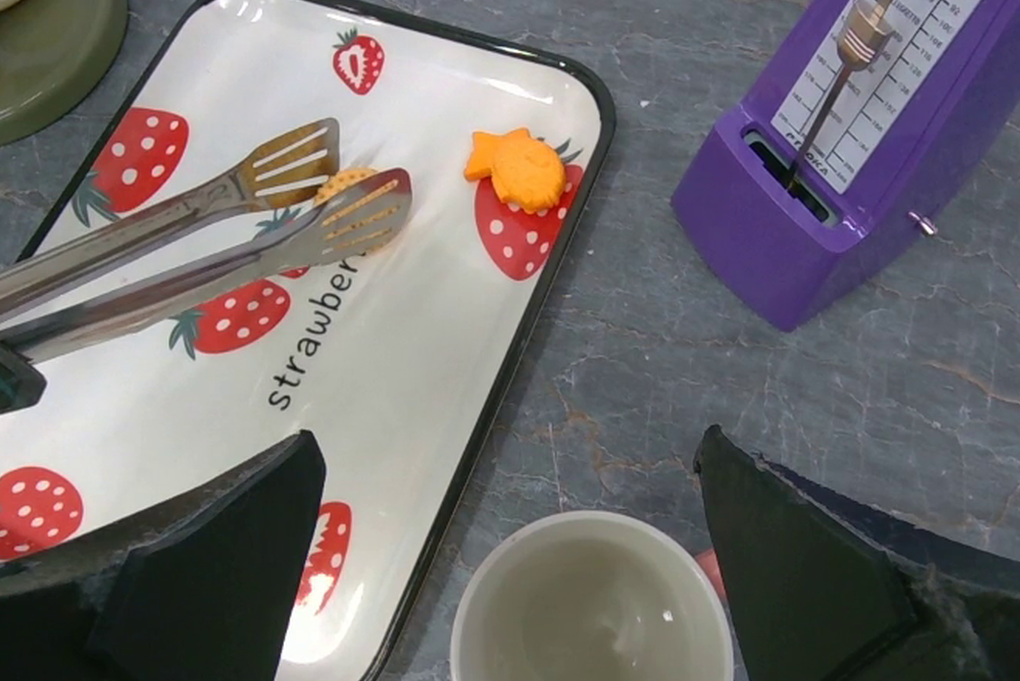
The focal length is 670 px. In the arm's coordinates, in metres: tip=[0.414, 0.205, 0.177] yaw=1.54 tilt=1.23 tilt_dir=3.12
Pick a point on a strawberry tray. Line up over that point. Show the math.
Strawberry tray: pixel (375, 346)
Going straight down, the gripper lands at: (529, 530)
Error right in the image ≈ -0.075 m
Error up in the image ≈ 0.090 m
Image right, in the arm's axes = (cos(yaw), sin(yaw)) = (cos(1.54), sin(1.54)) = (0.031, 1.000)
Image up, in the arm's axes = (-sin(yaw), cos(yaw)) = (-1.000, 0.031)
Move = error right × image right + error up × image up = -0.075 × (0.031, 1.000) + 0.090 × (-1.000, 0.031) = (-0.092, -0.072) m
Goal = tip + move = (0.414, 0.205) + (-0.092, -0.072) = (0.322, 0.133) m
Length of the move = √((-0.092)² + (-0.072)²) = 0.117 m
Lined up already (within 0.02 m)? 0.117 ≥ 0.02, so no
